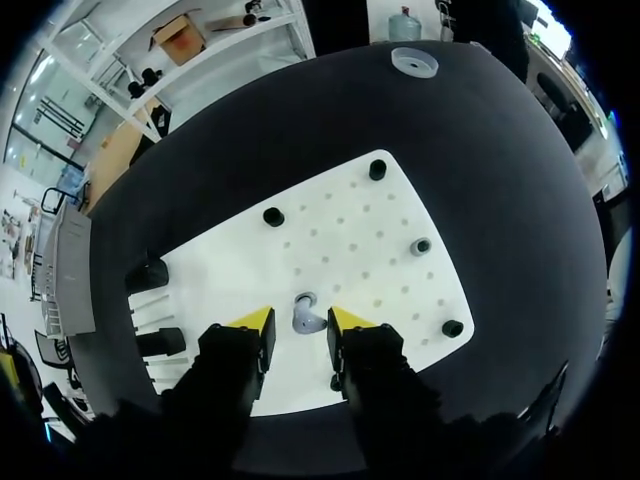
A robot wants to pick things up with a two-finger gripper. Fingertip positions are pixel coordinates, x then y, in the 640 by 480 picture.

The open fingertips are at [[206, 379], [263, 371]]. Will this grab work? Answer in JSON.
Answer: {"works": false, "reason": "misses"}

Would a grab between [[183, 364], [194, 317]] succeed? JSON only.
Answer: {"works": true}

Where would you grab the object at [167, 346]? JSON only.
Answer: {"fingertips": [[172, 310], [196, 366]]}

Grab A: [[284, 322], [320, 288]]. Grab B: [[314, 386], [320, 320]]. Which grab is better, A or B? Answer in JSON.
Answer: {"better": "A", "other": "finger_hits_object"}

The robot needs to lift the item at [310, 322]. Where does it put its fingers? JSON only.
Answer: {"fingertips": [[287, 328], [331, 294]]}

